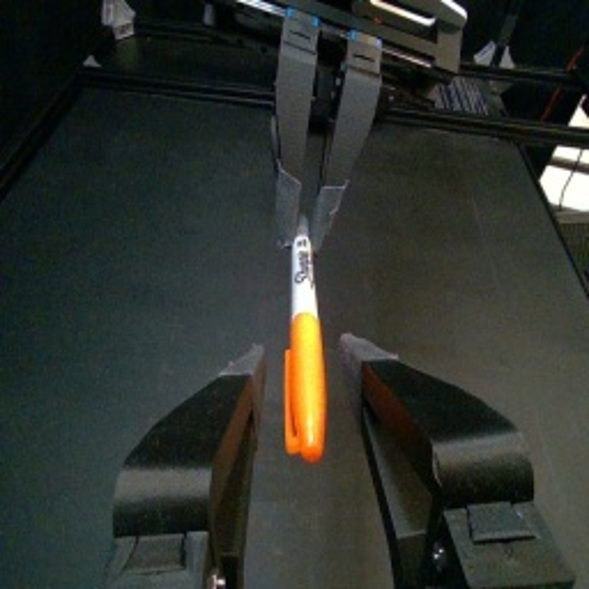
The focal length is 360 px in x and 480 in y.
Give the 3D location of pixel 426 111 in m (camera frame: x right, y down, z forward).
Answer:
(0.223, -0.236, 0.603)

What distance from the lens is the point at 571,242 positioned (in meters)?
0.751

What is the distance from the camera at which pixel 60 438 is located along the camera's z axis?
0.308 m

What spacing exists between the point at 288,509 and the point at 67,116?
54.9cm

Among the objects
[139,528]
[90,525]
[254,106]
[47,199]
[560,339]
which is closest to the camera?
[139,528]

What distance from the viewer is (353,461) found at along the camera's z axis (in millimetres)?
315

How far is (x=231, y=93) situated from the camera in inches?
23.59

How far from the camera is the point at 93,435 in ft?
1.019

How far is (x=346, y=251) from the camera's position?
0.441 meters

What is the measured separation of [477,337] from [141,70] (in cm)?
62.8

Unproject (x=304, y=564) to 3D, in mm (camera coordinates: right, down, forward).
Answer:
(8, 152, 273)

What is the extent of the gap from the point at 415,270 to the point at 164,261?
11.67 inches

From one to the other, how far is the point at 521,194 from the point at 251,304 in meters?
0.421

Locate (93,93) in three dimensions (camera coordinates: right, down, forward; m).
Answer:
(-0.331, -0.254, 0.587)

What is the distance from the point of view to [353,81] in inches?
7.02

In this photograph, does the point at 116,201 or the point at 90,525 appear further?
the point at 116,201

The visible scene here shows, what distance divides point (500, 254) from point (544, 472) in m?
0.215

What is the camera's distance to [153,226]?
442mm

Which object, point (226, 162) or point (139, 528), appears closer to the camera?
point (139, 528)

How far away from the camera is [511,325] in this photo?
401 millimetres

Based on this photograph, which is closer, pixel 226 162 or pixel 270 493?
pixel 270 493

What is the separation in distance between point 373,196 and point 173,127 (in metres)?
0.314

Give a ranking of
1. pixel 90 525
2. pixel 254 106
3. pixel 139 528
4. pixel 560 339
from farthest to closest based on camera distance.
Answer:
pixel 254 106, pixel 560 339, pixel 90 525, pixel 139 528
